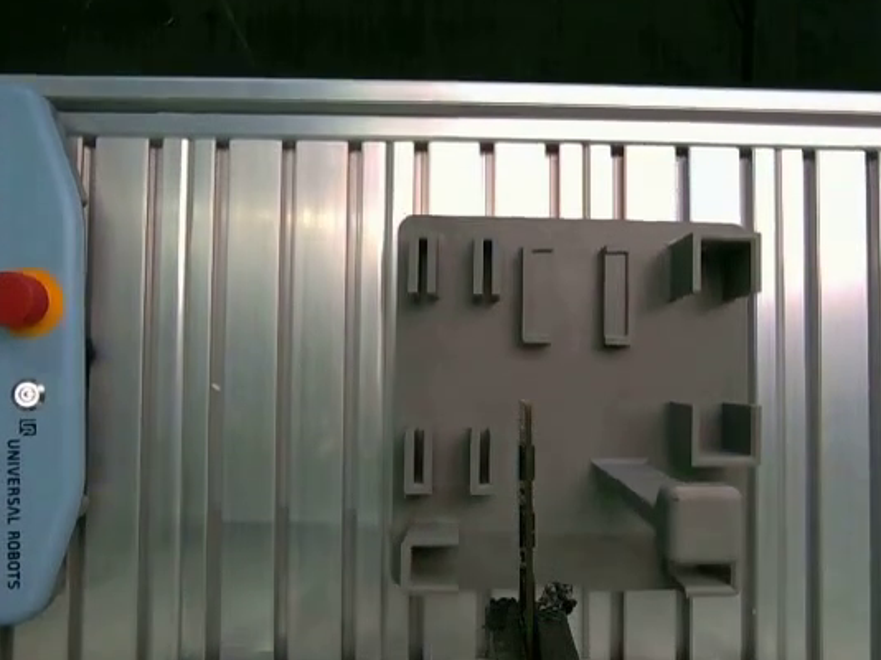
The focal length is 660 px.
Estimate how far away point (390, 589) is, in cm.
38.0
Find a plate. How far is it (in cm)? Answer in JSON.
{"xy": [617, 414], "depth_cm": 38.1}
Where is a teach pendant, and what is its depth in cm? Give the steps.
Location: (15, 365)
Opposite edges: (22, 86), (22, 619)
Size in pixels = 619 - 86 = 533 px
Actual size ≈ 28.8 cm
Depth = focal length × actual size / size in pixels = 660 × 28.8 / 533 = 35.7 cm
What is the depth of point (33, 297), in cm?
33.2
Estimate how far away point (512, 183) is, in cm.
39.0
